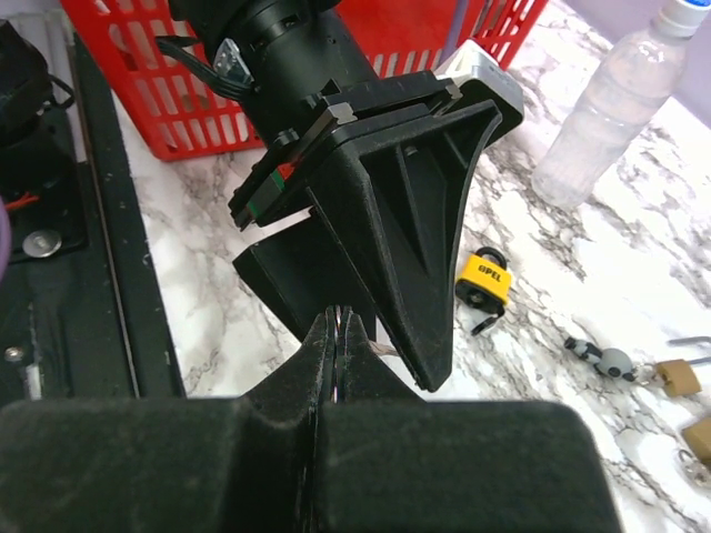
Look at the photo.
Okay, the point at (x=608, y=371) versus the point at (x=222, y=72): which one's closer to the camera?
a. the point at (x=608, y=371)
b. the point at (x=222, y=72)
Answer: b.
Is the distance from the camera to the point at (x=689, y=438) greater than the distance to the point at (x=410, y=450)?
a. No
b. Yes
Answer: b.
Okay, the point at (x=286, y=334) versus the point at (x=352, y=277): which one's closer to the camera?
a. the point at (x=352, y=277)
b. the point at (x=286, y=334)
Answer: a.
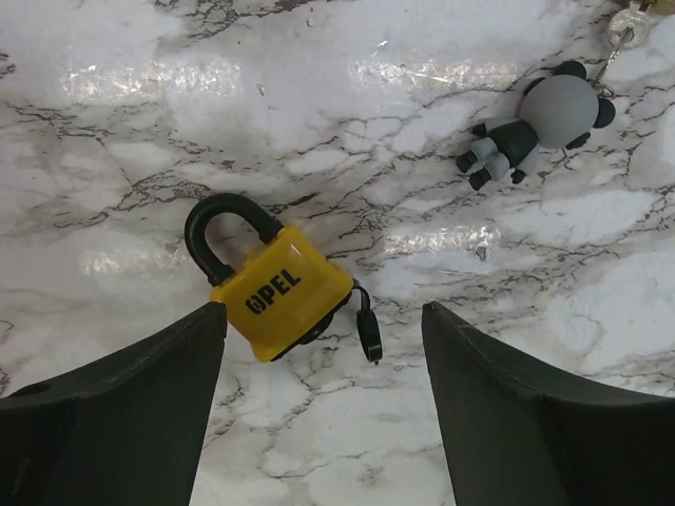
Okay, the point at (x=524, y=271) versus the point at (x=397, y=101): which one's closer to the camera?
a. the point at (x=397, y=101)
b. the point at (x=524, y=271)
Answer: a.
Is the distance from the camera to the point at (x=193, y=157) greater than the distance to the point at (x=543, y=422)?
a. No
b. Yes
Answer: b.
